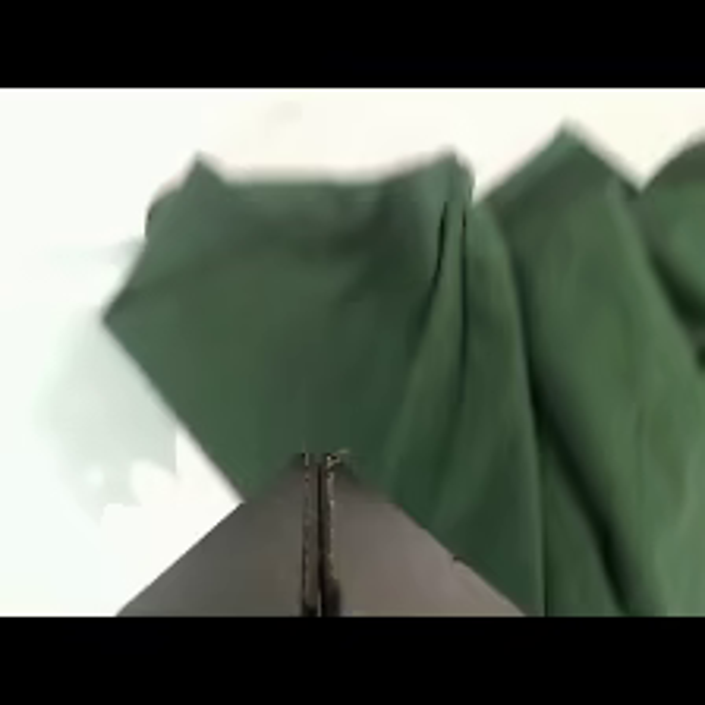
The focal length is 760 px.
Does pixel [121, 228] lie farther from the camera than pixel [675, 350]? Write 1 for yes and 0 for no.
0

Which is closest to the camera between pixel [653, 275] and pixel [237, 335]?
Pixel [237, 335]

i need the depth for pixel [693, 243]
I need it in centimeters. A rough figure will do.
Roughly 36cm

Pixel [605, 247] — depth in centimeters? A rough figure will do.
Roughly 35cm

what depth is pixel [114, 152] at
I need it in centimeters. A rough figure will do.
Roughly 29cm

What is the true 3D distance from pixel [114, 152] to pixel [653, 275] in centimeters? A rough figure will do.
Roughly 25cm

